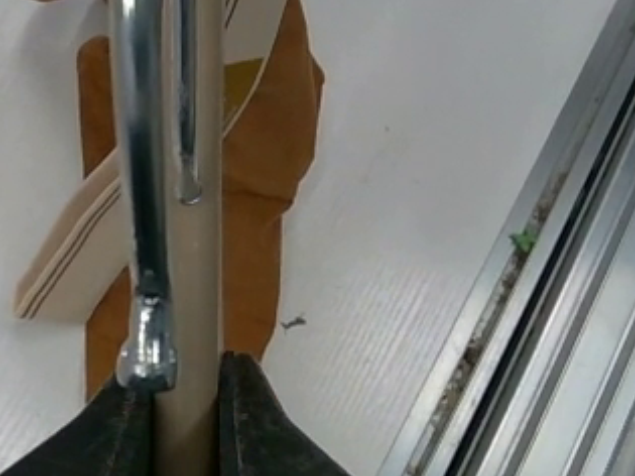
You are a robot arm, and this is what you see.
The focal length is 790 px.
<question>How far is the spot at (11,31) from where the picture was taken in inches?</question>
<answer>15.3</answer>
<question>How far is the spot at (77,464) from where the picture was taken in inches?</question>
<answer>3.4</answer>
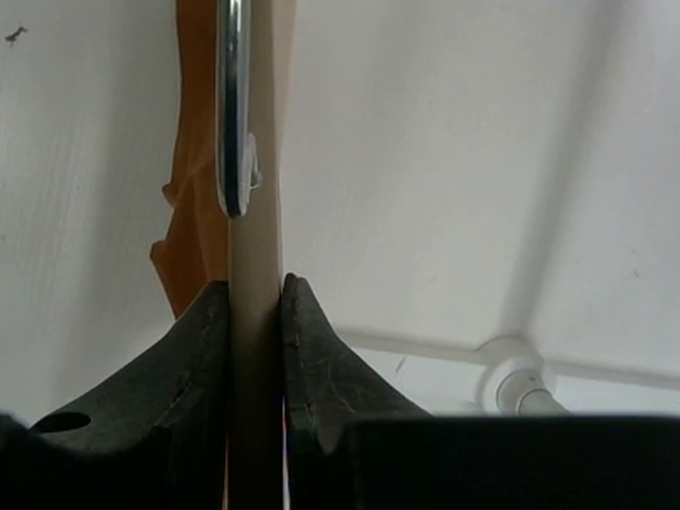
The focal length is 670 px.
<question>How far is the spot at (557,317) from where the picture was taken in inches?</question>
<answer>19.3</answer>
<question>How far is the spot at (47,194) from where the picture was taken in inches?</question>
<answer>14.5</answer>
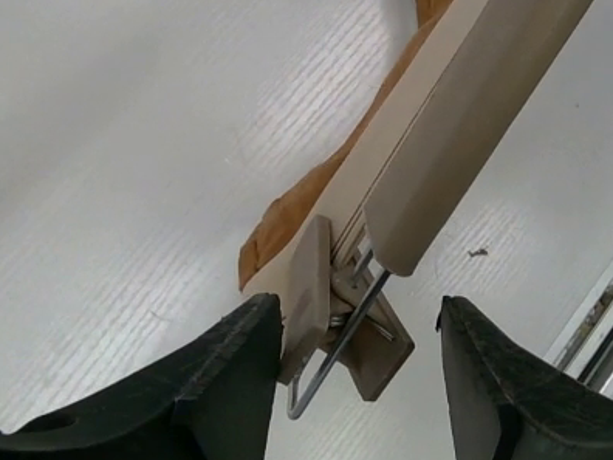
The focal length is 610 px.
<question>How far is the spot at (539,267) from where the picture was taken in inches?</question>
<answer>13.9</answer>
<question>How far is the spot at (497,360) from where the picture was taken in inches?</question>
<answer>3.7</answer>
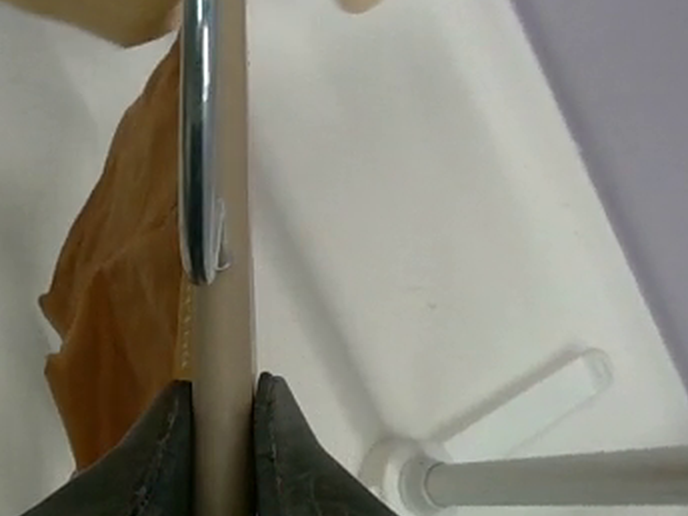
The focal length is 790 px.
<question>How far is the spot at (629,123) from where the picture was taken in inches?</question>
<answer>24.3</answer>
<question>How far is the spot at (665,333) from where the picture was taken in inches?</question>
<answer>25.6</answer>
